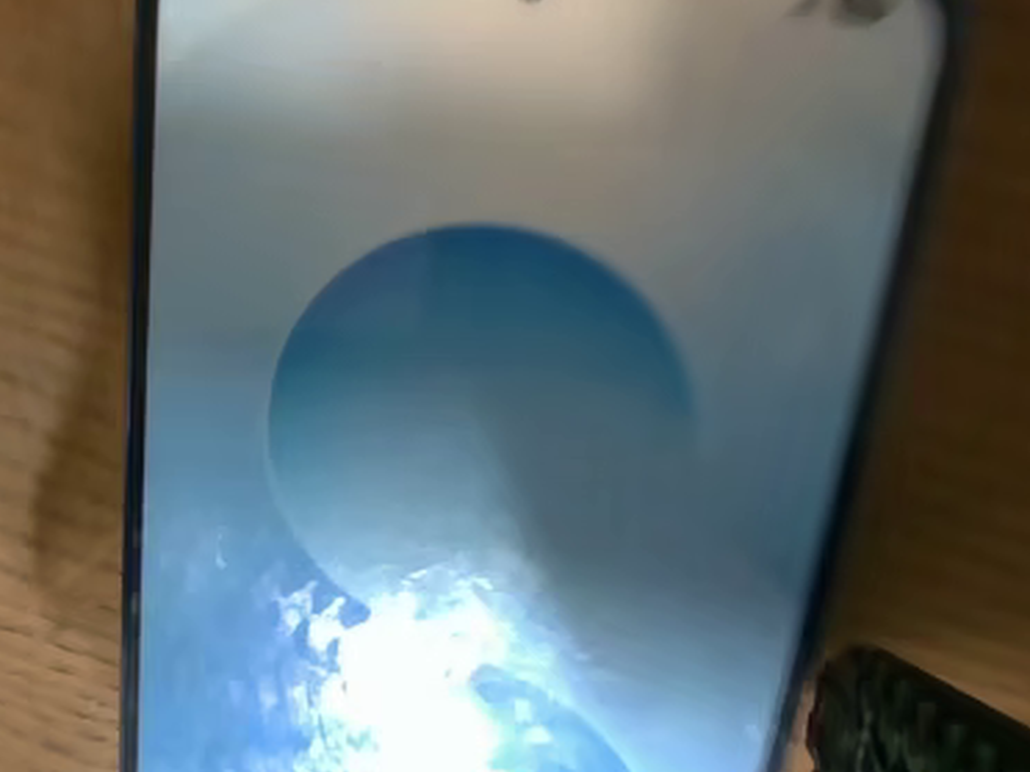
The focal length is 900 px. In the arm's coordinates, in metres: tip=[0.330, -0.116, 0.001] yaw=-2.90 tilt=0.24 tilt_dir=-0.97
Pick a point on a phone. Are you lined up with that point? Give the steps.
Phone: at (538, 145)
Going straight down, the gripper lands at: (385, 661)
Error right in the image ≈ 0.015 m
Error up in the image ≈ 0.058 m
Image right, in the arm's axes = (cos(yaw), sin(yaw)) = (cos(-2.90), sin(-2.90)) = (-0.971, -0.239)
Image up, in the arm's axes = (-sin(yaw), cos(yaw)) = (0.239, -0.971)
Move = error right * image right + error up * image up = 0.015 * (-0.971, -0.239) + 0.058 * (0.239, -0.971) = (-0.001, -0.060) m
New position = tip + move = (0.330, -0.116) + (-0.001, -0.060) = (0.329, -0.176) m
Length of the move = sqrt((-0.001)^2 + (-0.060)^2) = 0.060 m
Lined up (within 0.02 m)? 0.060 >= 0.02, so no
